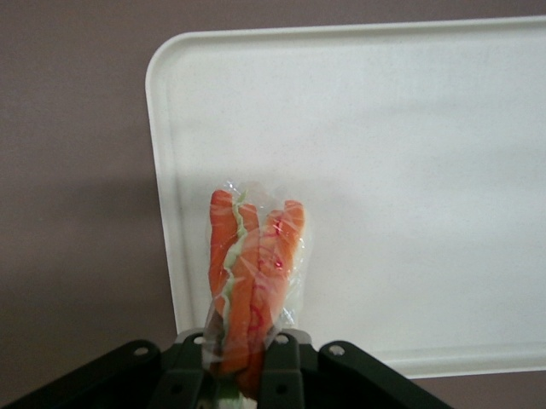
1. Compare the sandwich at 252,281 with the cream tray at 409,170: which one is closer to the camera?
sandwich
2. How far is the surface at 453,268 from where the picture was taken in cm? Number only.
26.0
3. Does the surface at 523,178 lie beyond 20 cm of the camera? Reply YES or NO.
YES
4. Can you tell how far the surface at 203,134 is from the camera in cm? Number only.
23.3
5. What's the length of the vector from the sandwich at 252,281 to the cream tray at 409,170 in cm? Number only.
16.7
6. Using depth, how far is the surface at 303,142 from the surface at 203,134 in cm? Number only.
7.1
